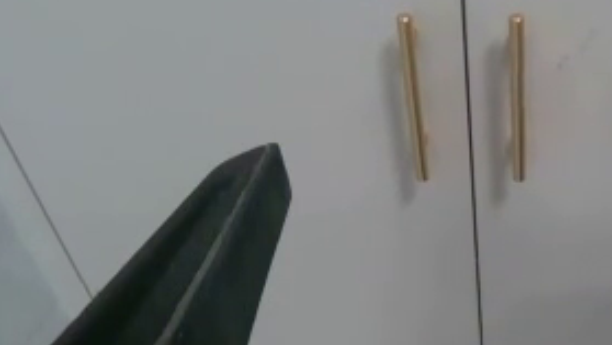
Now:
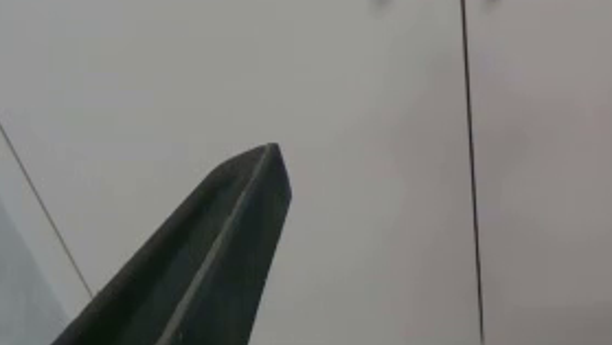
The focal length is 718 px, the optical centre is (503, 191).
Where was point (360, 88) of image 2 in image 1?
[386, 259]
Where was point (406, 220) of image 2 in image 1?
out of view
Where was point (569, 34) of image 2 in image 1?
[561, 221]
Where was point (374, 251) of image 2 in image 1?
out of view
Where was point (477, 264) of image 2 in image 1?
out of view
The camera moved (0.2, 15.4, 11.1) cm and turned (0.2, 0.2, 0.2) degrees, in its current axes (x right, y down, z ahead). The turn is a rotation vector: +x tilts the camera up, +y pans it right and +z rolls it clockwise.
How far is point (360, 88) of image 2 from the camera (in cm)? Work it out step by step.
In image 1: (386, 259)
Lens distortion: small
Corrected for the turn = (386, 259) rotated by (-0.2, -0.2, -0.2) degrees = (384, 262)
Disparity in y = 262 − 88 = 174 px
Pixels from centre = 262 − 191 = 71 px
Depth = (focal length × move down − pixels from centre × move ahead) ÷ disparity = (718 × 15.4 − 71 × 11.1) ÷ 174 = (11057.2 − 788.1) ÷ 174 = 10269.1 ÷ 174 = 59.0 cm
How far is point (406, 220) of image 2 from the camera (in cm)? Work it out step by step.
In image 1: out of view, so can't triangulate
Depth by eye ≈ 68.5 cm
